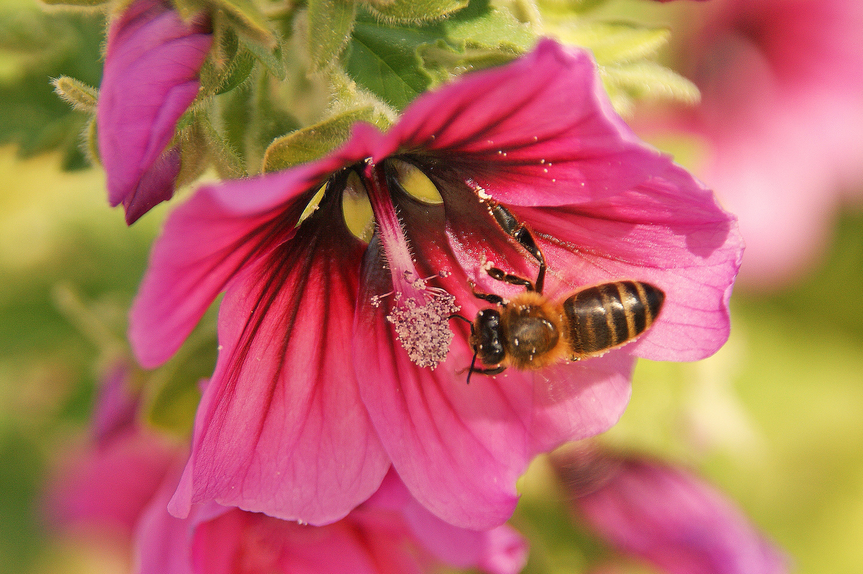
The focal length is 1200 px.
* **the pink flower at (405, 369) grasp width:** 33 millimeters.
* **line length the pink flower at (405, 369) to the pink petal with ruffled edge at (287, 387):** 8 millimeters.
